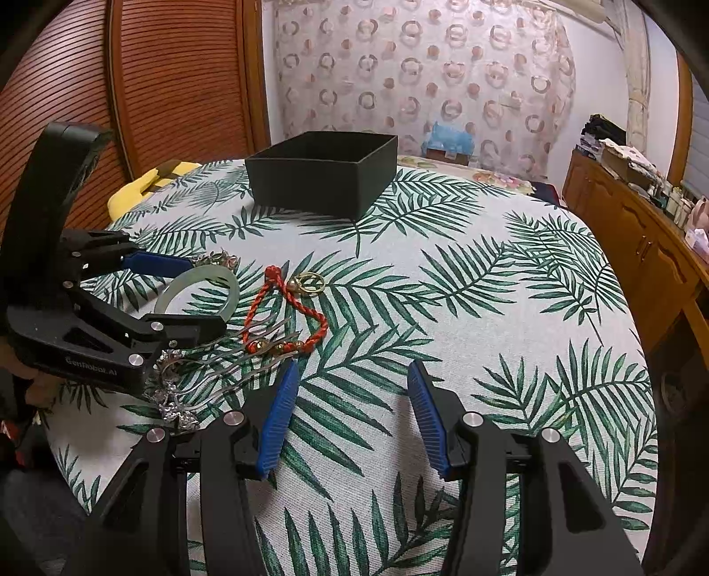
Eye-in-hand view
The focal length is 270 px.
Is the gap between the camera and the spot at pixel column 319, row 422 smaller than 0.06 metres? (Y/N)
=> N
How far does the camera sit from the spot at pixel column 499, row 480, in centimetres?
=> Maybe 5.0 centimetres.
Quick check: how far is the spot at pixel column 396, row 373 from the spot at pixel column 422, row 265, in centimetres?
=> Around 9.3 centimetres.
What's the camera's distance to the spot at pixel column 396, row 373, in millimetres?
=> Roughly 138 millimetres from the viewpoint.
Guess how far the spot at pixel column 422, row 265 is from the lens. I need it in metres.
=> About 0.199 metres from the camera.
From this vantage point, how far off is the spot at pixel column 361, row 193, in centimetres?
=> Approximately 22.8 centimetres.
